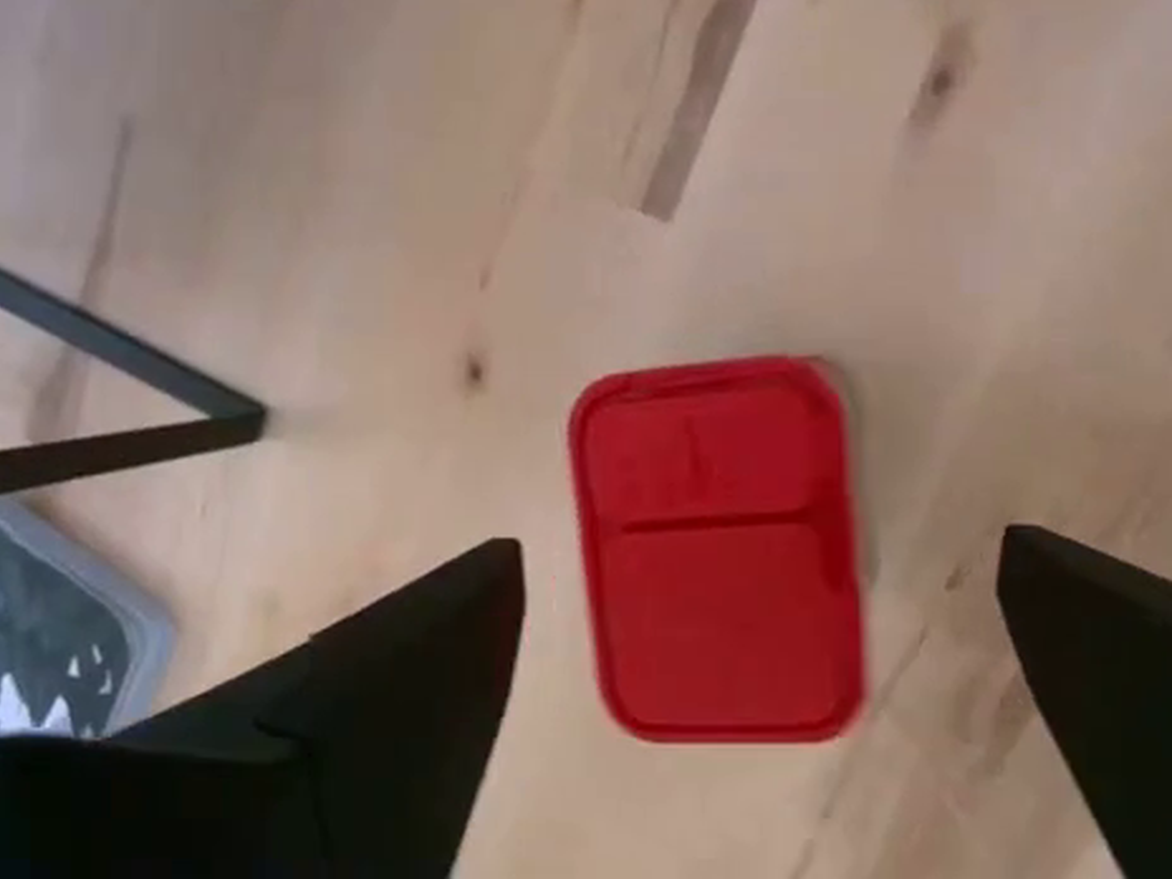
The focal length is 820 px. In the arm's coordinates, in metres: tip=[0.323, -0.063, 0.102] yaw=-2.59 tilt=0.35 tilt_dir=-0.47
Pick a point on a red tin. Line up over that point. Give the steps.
Red tin: pixel (716, 549)
Going straight down, the gripper lands at: (774, 541)
Error right in the picture ≈ -0.010 m
Error up in the picture ≈ -0.002 m
Picture right, in the arm's axes = (cos(yaw), sin(yaw)) = (cos(-2.59), sin(-2.59)) = (-0.852, -0.524)
Picture up, in the arm's axes = (-sin(yaw), cos(yaw)) = (0.524, -0.852)
Move = error right × picture right + error up × picture up = -0.010 × (-0.852, -0.524) + (-0.002) × (0.524, -0.852) = (0.007, 0.007) m
Target = tip + move = (0.323, -0.063) + (0.007, 0.007) = (0.330, -0.056) m
Length of the move = √(0.007² + 0.007²) = 0.010 m
Lined up before the move (within 0.02 m)? 0.010 < 0.02, so yes
